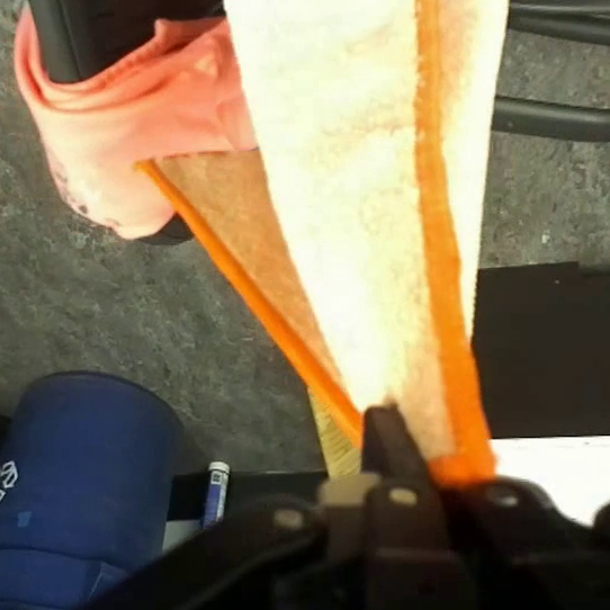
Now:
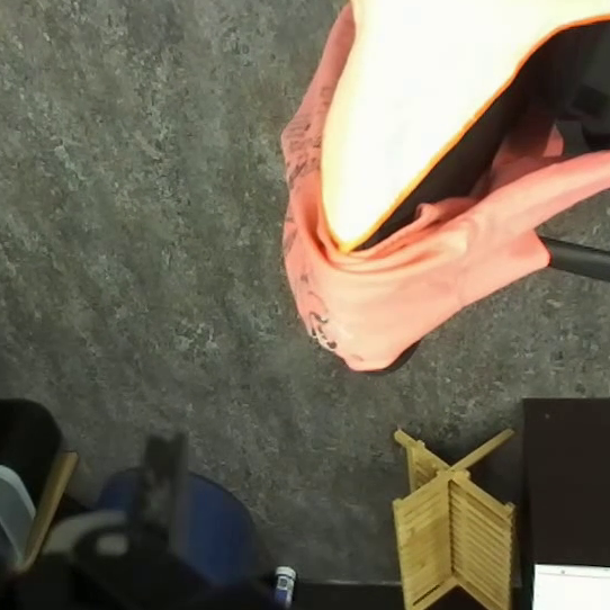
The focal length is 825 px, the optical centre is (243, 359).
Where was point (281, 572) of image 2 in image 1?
[215, 467]
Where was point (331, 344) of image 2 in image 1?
[84, 209]
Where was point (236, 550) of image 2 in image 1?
[162, 450]
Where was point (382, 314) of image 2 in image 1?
[125, 163]
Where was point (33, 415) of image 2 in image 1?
out of view
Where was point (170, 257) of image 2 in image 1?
hidden
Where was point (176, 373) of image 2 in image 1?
[76, 272]
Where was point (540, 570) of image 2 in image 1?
hidden
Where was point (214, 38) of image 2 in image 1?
out of view
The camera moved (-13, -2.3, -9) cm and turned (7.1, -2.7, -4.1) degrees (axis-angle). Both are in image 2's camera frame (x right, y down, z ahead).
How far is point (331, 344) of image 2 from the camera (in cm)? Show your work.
Match in image 1: (84, 209)
Lens distortion: small
Without the rotation = (84, 209) rotated by (-7.1, 2.7, 4.1) degrees = (133, 304)
Shift in x = 133 − 331 = -198 px
Pixels from centre = 133 − 243 = -110 px
Depth = (focal length × move right − pixels from centre × move ahead) / shift = (825 × (-13) − (-110) × (-9)) / (-198) = (-10725 − 990) / (-198) = -11715 / (-198) = 59.2 cm
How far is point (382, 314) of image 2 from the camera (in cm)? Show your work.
Match in image 1: (125, 163)
Lens distortion: small
Without the rotation = (125, 163) rotated by (-7.1, 2.7, 4.1) degrees = (177, 263)
Shift in x = 177 − 382 = -205 px
Pixels from centre = 177 − 243 = -66 px
Depth = (focal length × move right − pixels from centre × move ahead) / shift = (825 × (-13) − (-66) × (-9)) / (-205) = (-10725 − 594) / (-205) = -11319 / (-205) = 55.2 cm
